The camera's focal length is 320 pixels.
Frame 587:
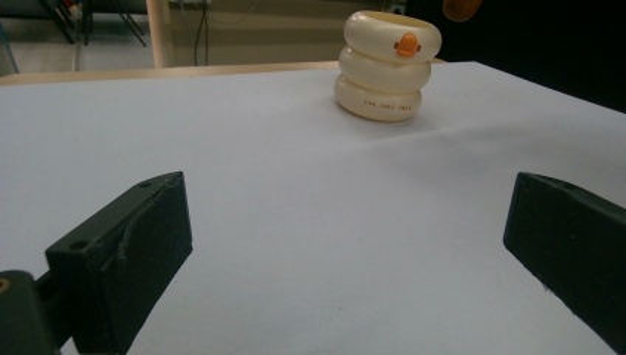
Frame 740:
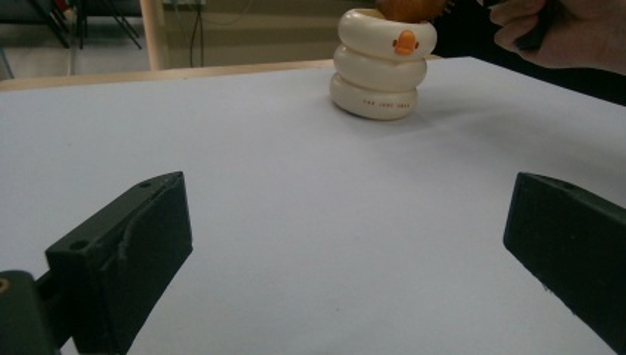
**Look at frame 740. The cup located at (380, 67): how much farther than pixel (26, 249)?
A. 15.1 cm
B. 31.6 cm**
A. 15.1 cm

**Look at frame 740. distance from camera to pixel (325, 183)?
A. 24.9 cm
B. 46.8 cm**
A. 24.9 cm

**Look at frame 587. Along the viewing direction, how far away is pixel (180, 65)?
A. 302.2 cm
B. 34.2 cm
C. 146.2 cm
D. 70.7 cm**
C. 146.2 cm

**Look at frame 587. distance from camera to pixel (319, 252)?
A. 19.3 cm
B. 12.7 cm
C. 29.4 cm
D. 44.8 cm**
A. 19.3 cm

